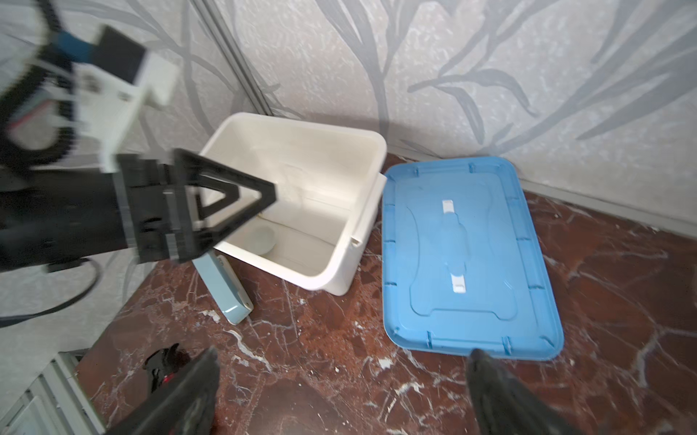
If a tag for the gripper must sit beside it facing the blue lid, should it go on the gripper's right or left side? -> Right.
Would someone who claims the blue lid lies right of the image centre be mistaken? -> No.
